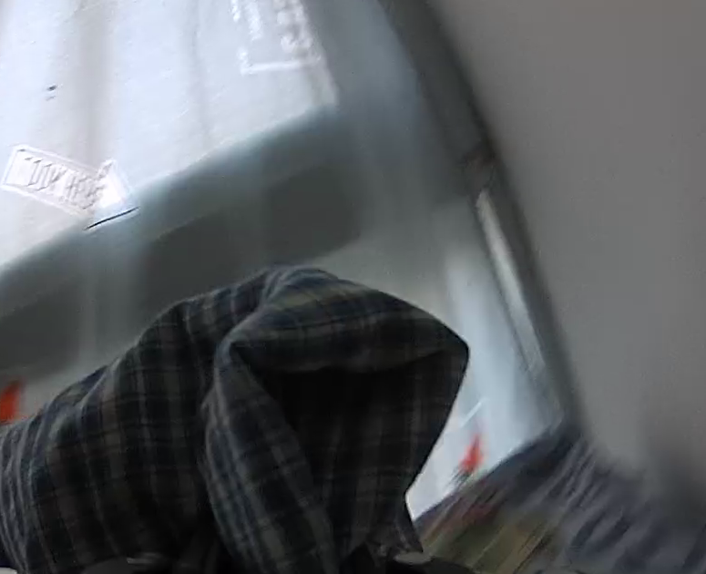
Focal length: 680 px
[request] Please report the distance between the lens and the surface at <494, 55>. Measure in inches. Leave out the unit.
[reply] 18.0
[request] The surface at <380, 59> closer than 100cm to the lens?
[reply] Yes
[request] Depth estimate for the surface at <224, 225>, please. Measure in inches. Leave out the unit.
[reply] 23.9
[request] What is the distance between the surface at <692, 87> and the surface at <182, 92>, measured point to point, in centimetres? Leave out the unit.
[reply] 46.3
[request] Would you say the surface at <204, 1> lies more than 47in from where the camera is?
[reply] No
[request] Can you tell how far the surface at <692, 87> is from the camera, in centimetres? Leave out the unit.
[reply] 23.8
